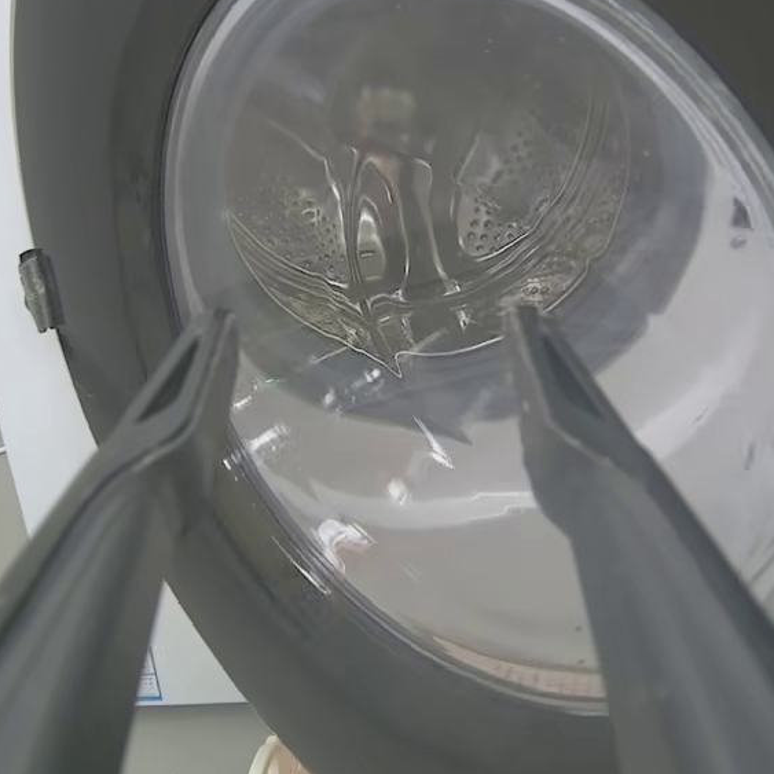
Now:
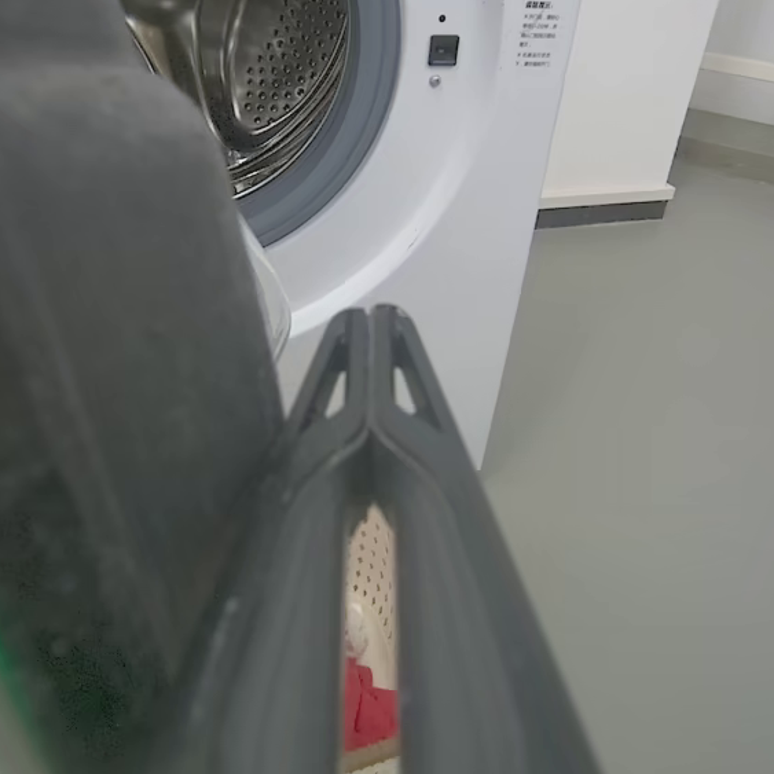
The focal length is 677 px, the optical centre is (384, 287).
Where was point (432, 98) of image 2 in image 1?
[735, 258]
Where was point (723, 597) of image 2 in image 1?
out of view
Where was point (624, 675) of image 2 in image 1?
out of view
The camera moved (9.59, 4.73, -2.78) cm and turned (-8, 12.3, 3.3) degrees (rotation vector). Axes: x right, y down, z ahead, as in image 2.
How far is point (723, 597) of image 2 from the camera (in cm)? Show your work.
Match in image 1: out of view, so can't triangulate
Estimated depth: about 65.9 cm
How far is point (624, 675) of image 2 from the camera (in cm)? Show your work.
Match in image 1: out of view, so can't triangulate
Estimated depth: about 59.1 cm
